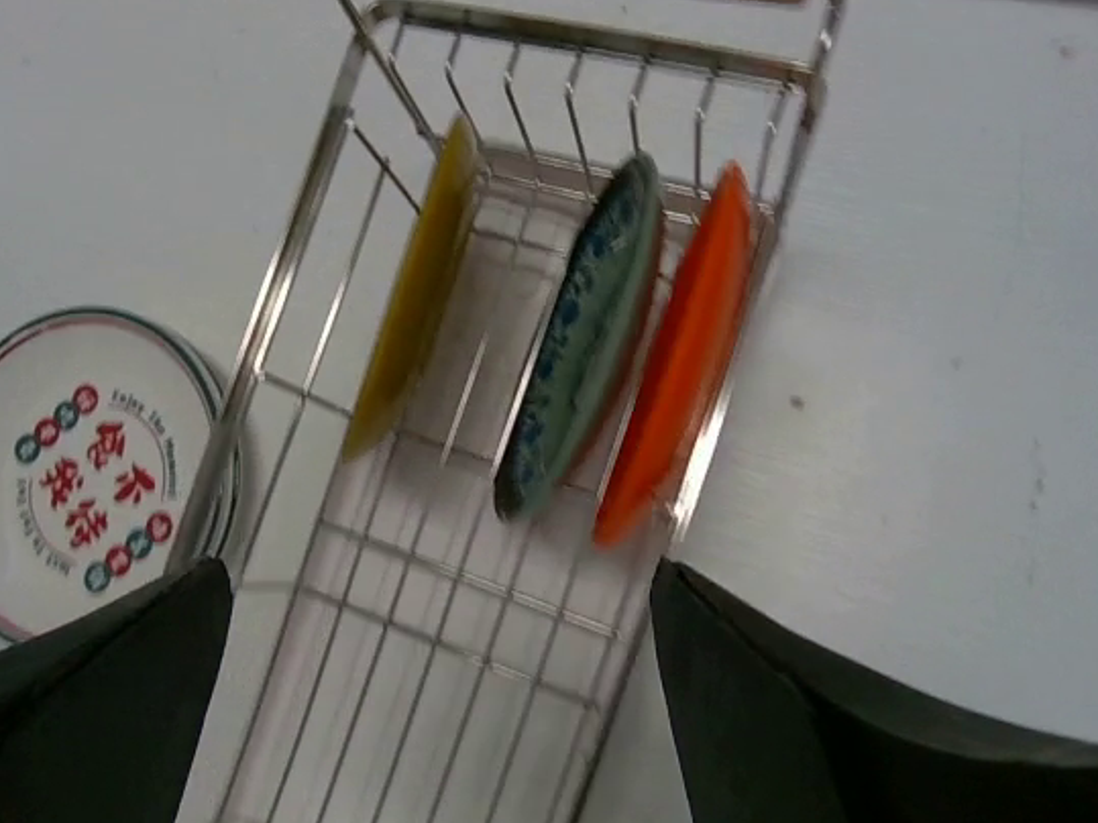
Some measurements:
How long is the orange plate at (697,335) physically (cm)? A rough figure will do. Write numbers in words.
Eleven centimetres.
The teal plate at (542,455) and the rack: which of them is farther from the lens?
The rack.
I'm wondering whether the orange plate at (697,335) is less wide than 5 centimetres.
Yes.
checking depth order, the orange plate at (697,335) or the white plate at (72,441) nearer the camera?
The orange plate.
